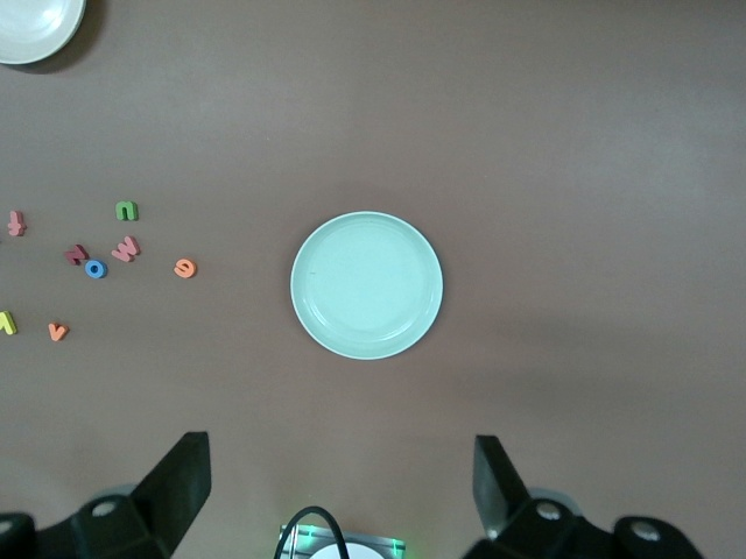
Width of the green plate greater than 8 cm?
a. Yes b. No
a
